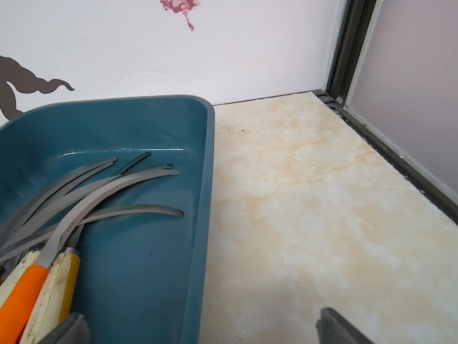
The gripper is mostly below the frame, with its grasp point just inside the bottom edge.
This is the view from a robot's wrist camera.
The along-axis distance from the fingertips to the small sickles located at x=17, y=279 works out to 6.8 centimeters.
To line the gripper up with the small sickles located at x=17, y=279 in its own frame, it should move 14.0 centimeters to the left and 4.7 centimeters down.
